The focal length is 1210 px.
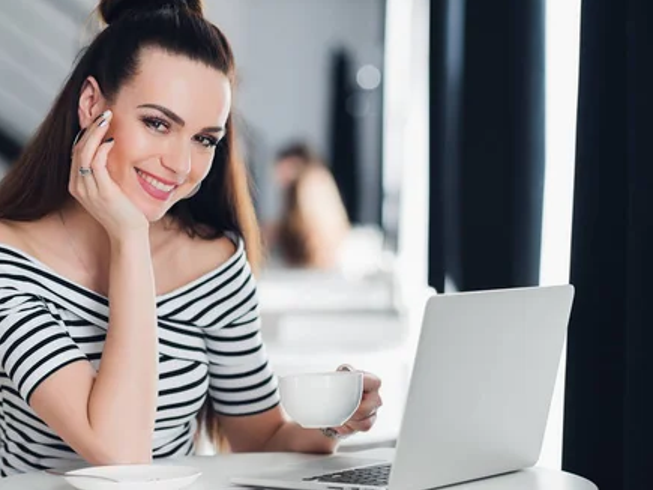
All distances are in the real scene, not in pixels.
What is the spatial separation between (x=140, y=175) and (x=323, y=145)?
28.8ft

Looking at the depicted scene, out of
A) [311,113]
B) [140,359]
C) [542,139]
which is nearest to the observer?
[140,359]

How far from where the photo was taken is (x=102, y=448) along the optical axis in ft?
5.05

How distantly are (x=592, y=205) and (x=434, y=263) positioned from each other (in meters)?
1.99

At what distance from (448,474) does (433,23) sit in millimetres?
2917

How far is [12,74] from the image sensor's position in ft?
29.4

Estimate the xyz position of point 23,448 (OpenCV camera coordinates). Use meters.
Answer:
(-0.45, 0.30, 1.78)

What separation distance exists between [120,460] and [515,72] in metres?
1.46

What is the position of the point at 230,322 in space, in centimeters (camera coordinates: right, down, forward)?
(-15, 12, 193)

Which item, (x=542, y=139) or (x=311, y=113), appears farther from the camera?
(x=311, y=113)

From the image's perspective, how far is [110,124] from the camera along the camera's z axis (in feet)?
5.71

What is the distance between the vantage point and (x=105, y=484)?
136 cm

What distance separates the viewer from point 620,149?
1837mm

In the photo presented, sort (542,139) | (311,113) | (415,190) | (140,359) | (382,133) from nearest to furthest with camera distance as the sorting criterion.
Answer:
(140,359) < (542,139) < (415,190) < (382,133) < (311,113)

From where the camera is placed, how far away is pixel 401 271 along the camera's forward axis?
5930 mm

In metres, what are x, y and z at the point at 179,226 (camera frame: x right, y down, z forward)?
(-0.24, -0.03, 1.99)

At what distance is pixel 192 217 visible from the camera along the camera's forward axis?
2.02 meters

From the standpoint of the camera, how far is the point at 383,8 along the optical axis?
876 centimetres

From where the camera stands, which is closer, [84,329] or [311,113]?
[84,329]

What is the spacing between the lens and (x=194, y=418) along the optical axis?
76.4 inches

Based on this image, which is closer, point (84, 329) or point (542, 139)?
point (84, 329)

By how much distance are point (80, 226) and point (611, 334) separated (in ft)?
2.72

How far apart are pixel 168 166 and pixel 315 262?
499cm
